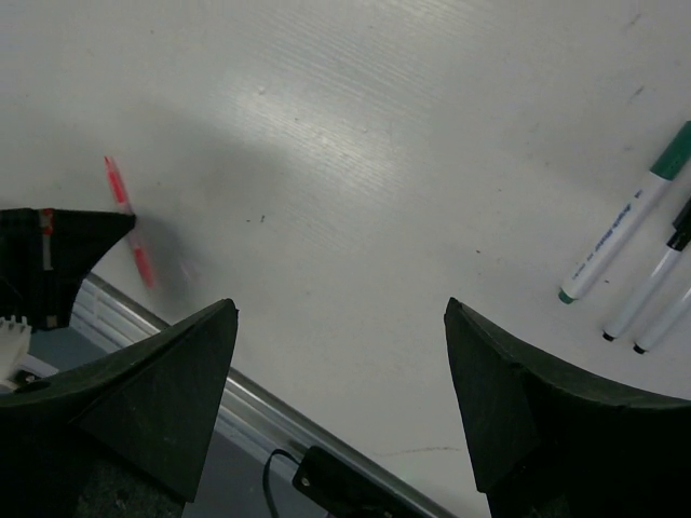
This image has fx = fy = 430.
Q1. Which direction, left or right from the camera's perspective, does the red pen seen at (121,196) travel if someone pushes it directly away from the green cap seen at (675,157)?
A1. left

Q2. Suppose the green cap seen at (675,157) is to be moved into the red pen seen at (121,196)'s column of the photo. Is the needed shift toward the right?
A2. no

Q3. Which fits the blank to make this false, farther from or closer to: 'the red pen seen at (121,196) is ___ the camera than the green cap seen at (675,157)'?
A3. closer to

